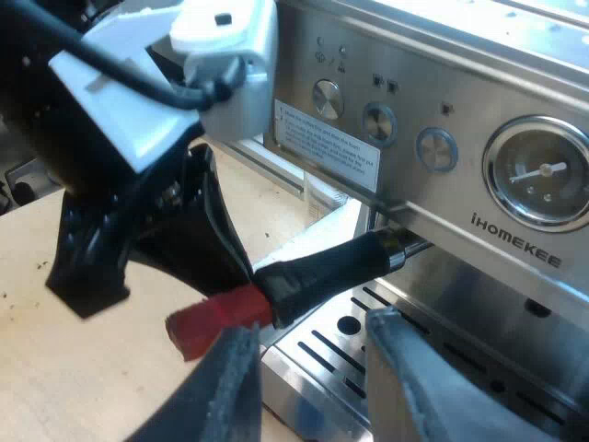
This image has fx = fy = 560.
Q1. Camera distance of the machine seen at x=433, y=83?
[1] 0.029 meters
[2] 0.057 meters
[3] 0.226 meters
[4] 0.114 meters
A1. [3]

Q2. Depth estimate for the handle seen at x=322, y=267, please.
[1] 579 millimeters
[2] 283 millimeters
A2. [2]

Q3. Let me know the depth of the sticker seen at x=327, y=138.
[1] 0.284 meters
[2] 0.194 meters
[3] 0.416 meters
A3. [1]

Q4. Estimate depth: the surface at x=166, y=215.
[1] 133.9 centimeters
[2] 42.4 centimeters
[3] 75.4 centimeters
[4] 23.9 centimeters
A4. [4]

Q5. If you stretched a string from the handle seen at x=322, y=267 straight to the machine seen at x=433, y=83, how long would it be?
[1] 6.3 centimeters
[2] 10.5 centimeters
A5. [2]

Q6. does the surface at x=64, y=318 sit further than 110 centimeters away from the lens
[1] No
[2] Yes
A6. [1]

